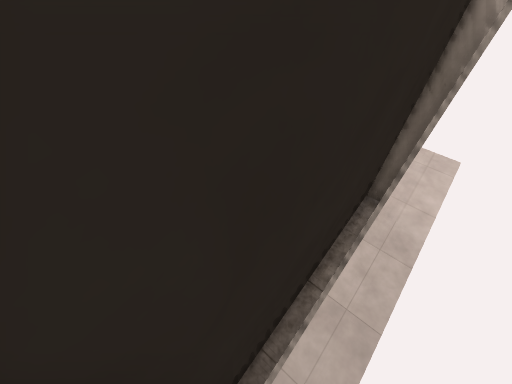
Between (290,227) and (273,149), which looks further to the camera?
(290,227)

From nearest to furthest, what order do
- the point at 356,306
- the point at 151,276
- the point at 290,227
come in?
the point at 151,276, the point at 290,227, the point at 356,306

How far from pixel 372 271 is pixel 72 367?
1.58 metres

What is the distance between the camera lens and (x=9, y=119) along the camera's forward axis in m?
0.07

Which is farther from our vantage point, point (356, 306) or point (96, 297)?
point (356, 306)

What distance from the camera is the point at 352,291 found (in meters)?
1.39

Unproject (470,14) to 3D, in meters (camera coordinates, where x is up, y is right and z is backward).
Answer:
(0.643, 0.777, -0.861)

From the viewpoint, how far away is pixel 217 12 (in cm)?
10.9

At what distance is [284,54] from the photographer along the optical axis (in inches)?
6.44

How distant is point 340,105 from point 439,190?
1.93 m

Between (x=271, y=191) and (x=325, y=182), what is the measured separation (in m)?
0.23

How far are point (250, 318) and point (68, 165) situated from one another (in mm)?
566

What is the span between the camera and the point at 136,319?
0.602ft

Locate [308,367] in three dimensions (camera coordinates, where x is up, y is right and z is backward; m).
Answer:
(-0.876, 0.262, -1.186)

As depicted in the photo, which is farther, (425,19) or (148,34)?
(425,19)

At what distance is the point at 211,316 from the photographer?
32.4cm

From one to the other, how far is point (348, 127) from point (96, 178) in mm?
380

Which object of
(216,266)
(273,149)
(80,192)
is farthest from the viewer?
(216,266)

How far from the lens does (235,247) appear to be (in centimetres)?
26.8

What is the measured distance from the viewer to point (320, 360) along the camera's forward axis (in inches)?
47.25

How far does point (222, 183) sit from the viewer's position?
183 mm

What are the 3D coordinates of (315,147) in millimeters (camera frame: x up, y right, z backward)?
(59, 78, -313)

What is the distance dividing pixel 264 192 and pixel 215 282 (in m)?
0.12
